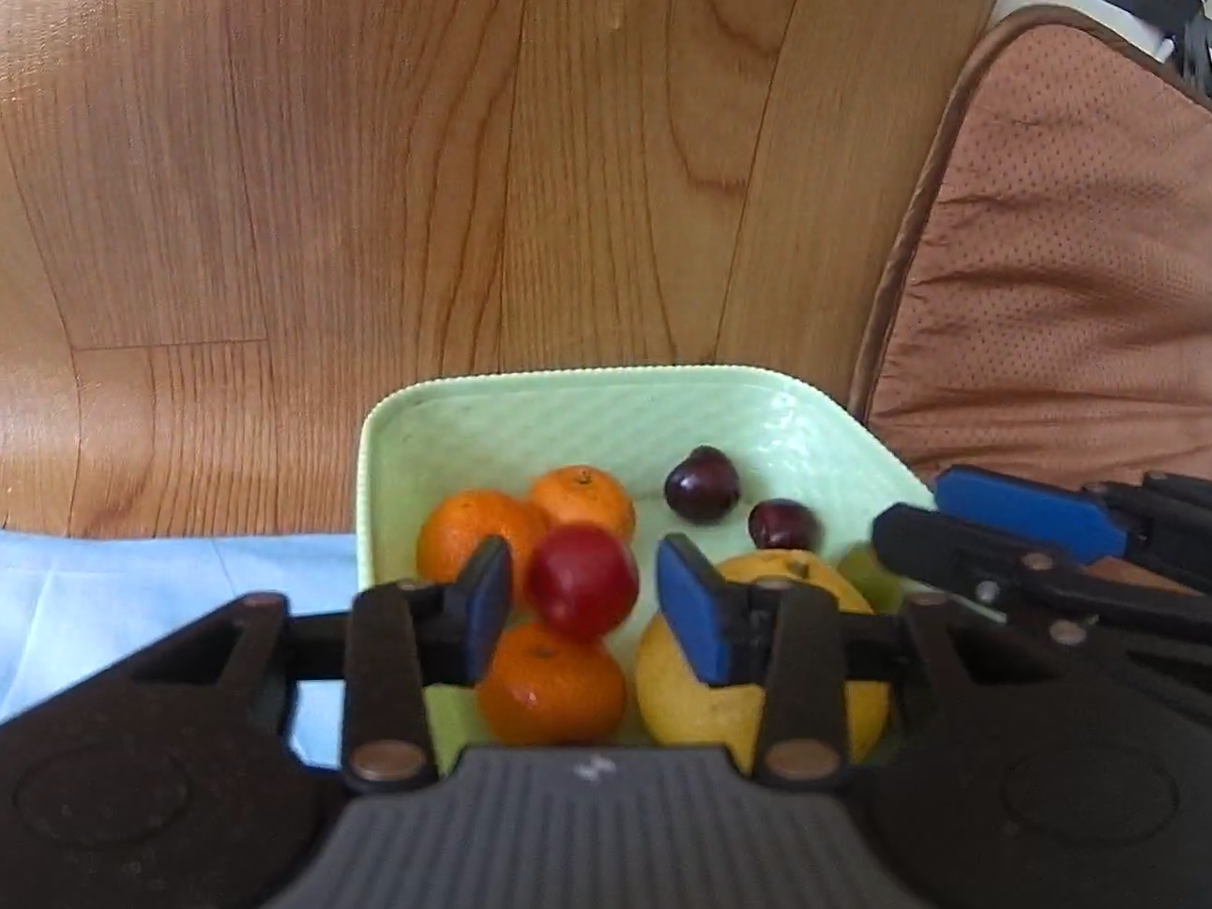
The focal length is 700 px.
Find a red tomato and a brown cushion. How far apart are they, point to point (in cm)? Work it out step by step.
Red tomato: pixel (584, 580), depth: about 14.2 cm
Brown cushion: pixel (1074, 262), depth: about 26.8 cm
Difference in the image plane: about 24.7 cm
Depth difference = 26.8 - 14.2 = 12.6 cm
Distance = sqrt(difference in the image plane^2 + depth difference^2) = sqrt(24.7^2 + 12.6^2) = 27.7 cm
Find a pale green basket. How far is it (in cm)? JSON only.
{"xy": [433, 440], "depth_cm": 23.3}
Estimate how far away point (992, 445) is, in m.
0.301
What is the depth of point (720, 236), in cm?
25.5
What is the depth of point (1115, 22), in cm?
22.4
